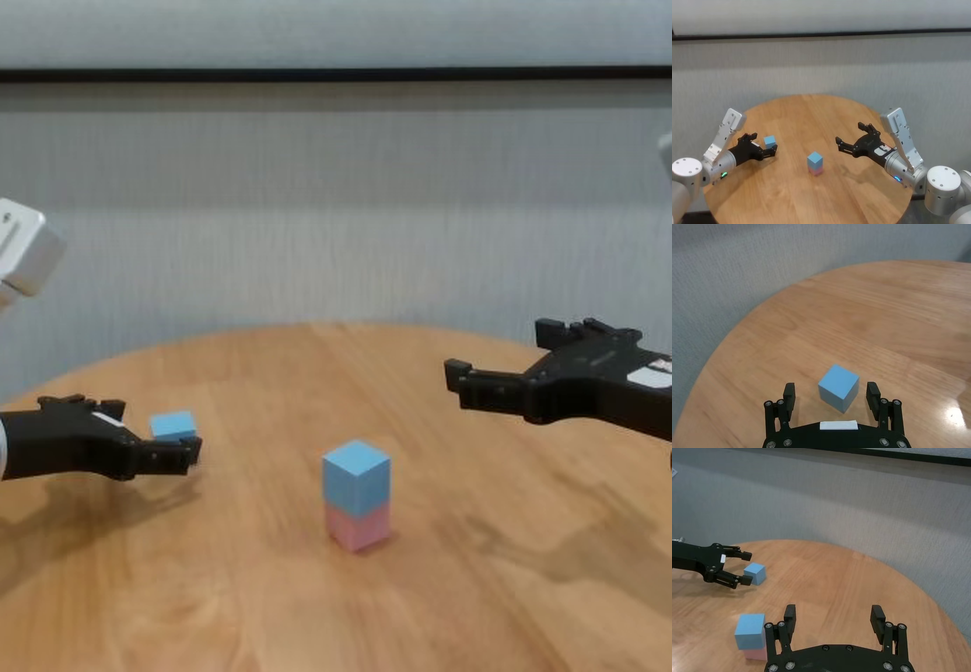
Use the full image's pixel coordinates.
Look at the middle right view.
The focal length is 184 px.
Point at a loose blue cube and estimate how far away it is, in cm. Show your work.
Position in the image: (839, 387)
Opposite edges: (828, 403), (849, 370)
Apparent span = √((849 - 828)² + (403 - 370)²) = 39 px
Real span ≈ 4.0 cm
Depth = focal length · real span / apparent span = 184 · 4.0 / 39 = 18.9 cm
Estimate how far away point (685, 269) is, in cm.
26.9
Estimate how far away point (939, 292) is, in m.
0.315
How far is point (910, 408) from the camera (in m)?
0.181
